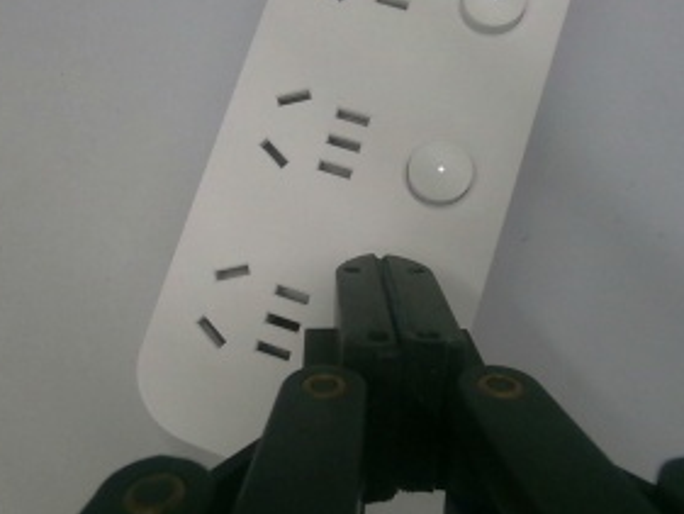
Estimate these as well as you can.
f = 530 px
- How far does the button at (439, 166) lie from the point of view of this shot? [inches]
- Approx. 4.5 in.
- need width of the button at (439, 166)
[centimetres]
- Approx. 1.4 cm.
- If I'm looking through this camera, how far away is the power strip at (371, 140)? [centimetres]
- Approx. 11.8 cm.
